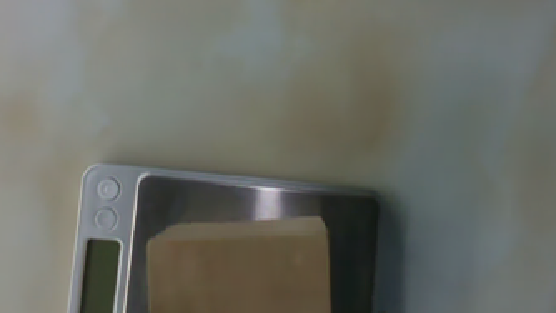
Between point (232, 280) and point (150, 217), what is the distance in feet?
0.253

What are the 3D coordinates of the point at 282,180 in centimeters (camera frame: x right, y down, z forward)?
(0.2, 1.0, 32.1)

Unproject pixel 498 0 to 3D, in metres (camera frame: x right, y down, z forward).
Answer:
(0.094, -0.066, 0.320)

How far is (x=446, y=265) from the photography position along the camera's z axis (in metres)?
0.322

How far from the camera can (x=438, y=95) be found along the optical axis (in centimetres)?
32.1

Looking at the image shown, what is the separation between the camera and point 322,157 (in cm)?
32.3

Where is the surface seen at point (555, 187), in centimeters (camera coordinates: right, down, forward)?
(11.5, 1.3, 32.0)

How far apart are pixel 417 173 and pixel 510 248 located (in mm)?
49

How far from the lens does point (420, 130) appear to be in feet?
1.056

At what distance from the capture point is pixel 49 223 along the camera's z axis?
327mm

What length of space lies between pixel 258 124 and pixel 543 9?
0.425ft

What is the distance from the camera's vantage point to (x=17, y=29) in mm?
326

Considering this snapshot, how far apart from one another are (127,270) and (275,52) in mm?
112

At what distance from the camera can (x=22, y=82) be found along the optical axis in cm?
32.6

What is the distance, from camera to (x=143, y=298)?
314 mm

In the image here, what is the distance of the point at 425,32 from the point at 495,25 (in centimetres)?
2.9

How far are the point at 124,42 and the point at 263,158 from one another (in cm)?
8.0

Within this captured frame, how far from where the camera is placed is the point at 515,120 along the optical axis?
32.0cm
